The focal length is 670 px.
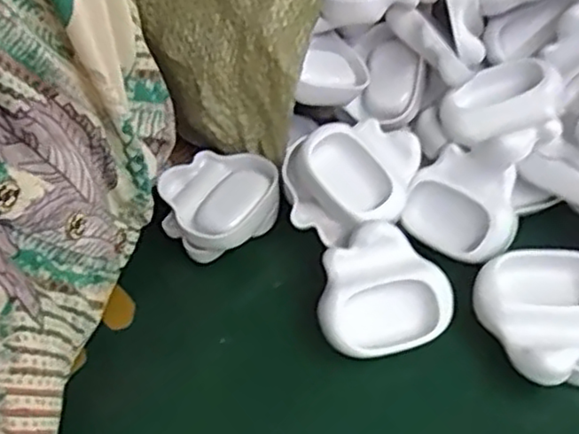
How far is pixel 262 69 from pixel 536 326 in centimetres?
18.4

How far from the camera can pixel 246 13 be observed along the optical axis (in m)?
0.35

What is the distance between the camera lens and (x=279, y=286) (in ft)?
1.19

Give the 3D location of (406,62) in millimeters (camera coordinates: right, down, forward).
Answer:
(66, -87, 381)

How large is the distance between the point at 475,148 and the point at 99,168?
18.9 cm

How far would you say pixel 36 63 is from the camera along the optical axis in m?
0.25

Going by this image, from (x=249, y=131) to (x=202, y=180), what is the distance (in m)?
0.04

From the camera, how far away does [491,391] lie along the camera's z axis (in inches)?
12.53

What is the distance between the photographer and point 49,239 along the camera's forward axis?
0.28m

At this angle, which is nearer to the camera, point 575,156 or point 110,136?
point 110,136

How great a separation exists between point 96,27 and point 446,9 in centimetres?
18.6

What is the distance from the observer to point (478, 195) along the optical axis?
34.8cm

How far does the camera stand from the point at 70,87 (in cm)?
26.9

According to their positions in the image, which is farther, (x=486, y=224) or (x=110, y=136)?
(x=486, y=224)

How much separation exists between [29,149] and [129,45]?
0.07 meters

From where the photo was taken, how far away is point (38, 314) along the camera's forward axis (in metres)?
0.26

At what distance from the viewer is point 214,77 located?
36.8cm

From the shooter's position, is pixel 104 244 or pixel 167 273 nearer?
pixel 104 244

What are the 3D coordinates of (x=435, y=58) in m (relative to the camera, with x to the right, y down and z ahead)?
(0.077, -0.083, 0.356)

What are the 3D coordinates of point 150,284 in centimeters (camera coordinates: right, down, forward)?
(-7.6, 3.7, 36.6)

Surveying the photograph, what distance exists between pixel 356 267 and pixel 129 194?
0.12m
